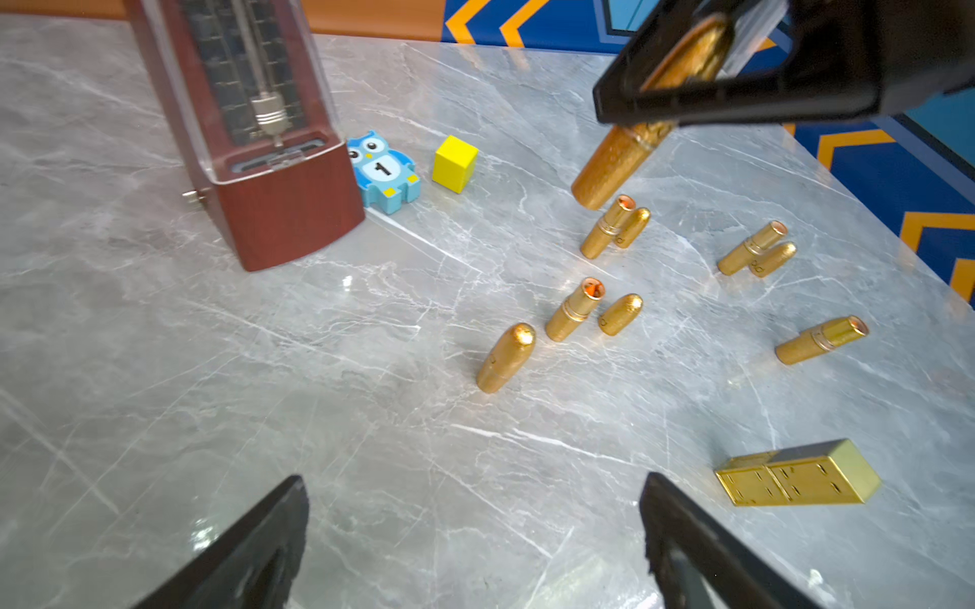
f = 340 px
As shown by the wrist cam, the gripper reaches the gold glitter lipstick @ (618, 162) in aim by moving up.
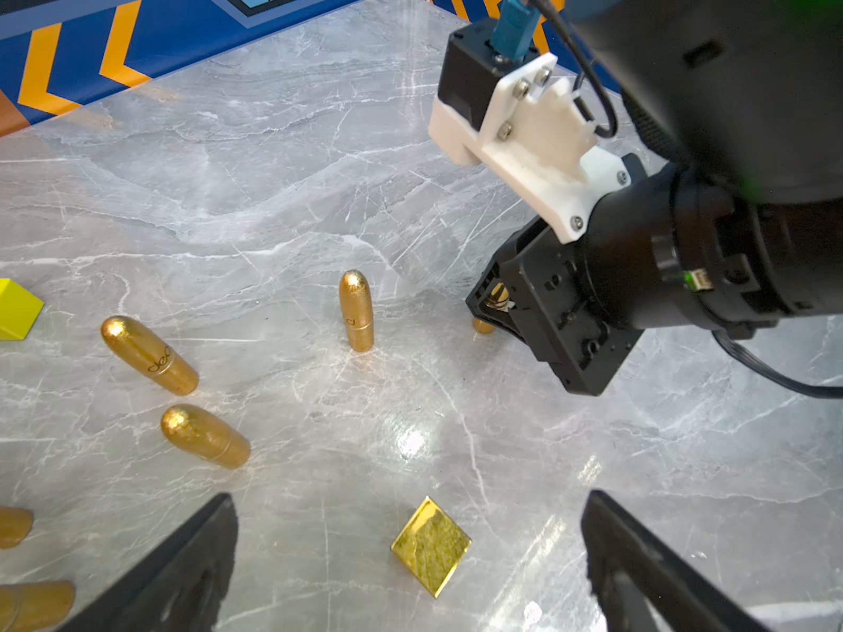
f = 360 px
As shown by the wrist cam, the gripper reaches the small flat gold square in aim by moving down.
